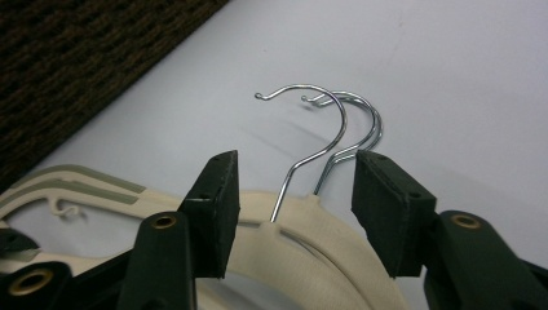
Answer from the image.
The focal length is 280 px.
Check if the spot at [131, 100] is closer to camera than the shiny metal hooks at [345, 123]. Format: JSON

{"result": false}

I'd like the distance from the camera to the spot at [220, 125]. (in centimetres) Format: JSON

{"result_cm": 20.5}

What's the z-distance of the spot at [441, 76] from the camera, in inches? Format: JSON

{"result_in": 7.2}

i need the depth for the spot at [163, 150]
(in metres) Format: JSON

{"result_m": 0.205}

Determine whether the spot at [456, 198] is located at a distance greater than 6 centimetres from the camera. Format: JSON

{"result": true}

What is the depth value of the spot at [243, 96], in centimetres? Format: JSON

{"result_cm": 21.4}

